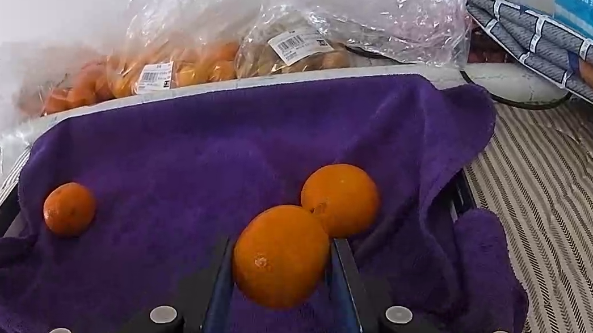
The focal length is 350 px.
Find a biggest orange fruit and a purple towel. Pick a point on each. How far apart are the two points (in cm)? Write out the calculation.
Biggest orange fruit: at (281, 251), depth ≈ 10.3 cm
Purple towel: at (177, 174), depth ≈ 24.9 cm
Offset across the image ≈ 7.7 cm
Depth offset = 24.9 − 10.3 = 14.6 cm
Distance = √(offset across the image² + depth offset²) = √(7.7² + 14.6²) = 16.5 cm
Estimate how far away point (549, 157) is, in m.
0.195
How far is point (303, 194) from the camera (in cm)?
18.2
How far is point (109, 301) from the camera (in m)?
0.173
